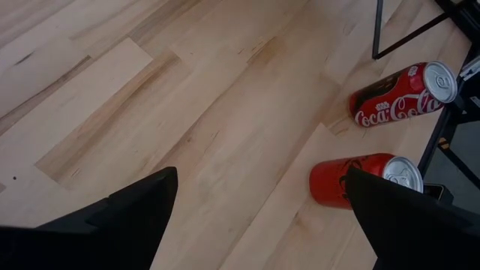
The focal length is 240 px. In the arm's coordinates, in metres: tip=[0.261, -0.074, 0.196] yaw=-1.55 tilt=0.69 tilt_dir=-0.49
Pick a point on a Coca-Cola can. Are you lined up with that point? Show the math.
Coca-Cola can: at (412, 93)
Where the gripper would land if it went straight down: (188, 190)
Offset right in the picture ≈ 0.244 m
Offset up in the picture ≈ 0.113 m
Picture right, in the arm's axes = (cos(yaw), sin(yaw)) = (cos(-1.55), sin(-1.55)) = (0.021, -1.000)
Picture up, in the arm's axes = (-sin(yaw), cos(yaw)) = (1.000, 0.021)
Move = offset right * picture right + offset up * picture up = 0.244 * (0.021, -1.000) + 0.113 * (1.000, 0.021) = (0.118, -0.242) m
New position = tip + move = (0.261, -0.074) + (0.118, -0.242) = (0.379, -0.316) m
Length of the move = sqrt(0.118^2 + (-0.242)^2) = 0.269 m
Lined up (within 0.02 m)? 0.269 >= 0.02, so no
